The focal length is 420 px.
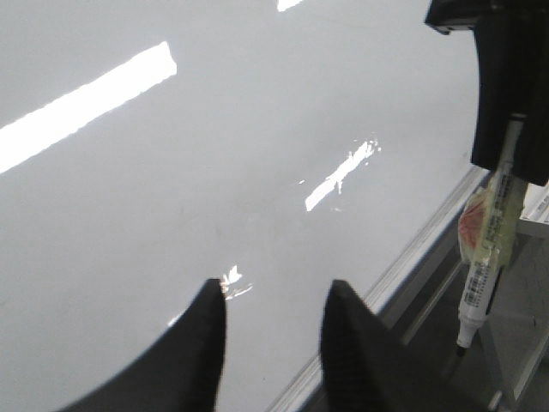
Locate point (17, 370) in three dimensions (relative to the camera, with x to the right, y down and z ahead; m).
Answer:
(-0.166, 0.117, 0.275)

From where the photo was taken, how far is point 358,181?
423 mm

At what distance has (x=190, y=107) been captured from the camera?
389mm

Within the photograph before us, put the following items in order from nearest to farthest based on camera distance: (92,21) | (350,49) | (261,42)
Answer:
(92,21), (261,42), (350,49)

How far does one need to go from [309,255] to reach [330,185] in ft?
0.247

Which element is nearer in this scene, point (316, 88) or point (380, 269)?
point (380, 269)

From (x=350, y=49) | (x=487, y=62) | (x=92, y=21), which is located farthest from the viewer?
(x=350, y=49)

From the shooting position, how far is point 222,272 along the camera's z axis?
1.127 feet

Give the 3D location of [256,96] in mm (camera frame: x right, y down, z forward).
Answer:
(-19, -92, 419)

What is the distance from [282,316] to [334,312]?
24.0cm

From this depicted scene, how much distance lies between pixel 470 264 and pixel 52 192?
11.47 inches

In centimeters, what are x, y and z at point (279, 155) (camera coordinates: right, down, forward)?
(0.4, -3.2, 40.4)

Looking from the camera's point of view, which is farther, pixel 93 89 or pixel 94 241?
pixel 93 89

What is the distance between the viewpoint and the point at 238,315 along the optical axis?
13.17 inches

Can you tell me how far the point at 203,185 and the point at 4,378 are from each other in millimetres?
191

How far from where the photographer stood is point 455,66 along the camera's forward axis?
0.542 meters

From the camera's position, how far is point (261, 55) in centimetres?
43.9

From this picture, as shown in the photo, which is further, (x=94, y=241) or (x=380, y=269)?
(x=380, y=269)

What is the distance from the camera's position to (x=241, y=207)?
0.371 metres

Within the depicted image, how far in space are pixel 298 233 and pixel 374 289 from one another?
0.084m

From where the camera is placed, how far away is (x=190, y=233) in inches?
13.64

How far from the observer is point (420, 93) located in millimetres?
502

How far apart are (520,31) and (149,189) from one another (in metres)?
0.274
